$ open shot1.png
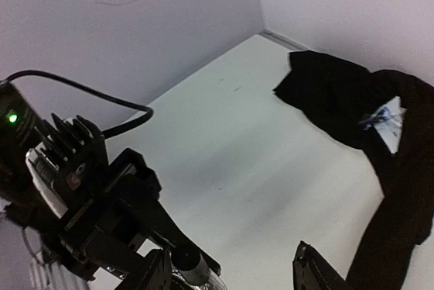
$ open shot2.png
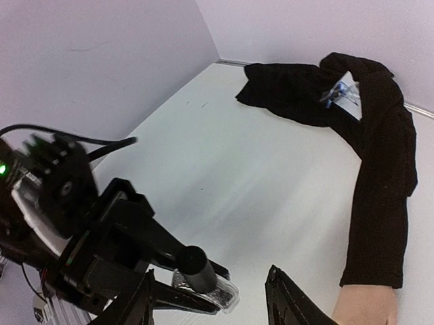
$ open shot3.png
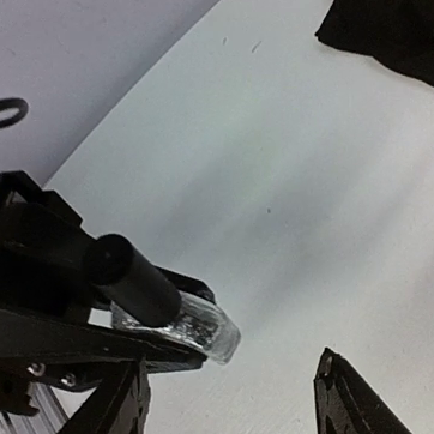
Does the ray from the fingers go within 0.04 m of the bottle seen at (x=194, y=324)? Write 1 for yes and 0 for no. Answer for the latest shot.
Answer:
1
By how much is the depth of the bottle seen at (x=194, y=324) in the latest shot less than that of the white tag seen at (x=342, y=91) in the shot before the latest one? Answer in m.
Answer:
0.252 m
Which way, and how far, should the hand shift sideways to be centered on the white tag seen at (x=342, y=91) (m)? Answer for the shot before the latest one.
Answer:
Right by 0.241 m
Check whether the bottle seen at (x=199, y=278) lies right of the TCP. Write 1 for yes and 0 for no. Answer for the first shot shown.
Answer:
0
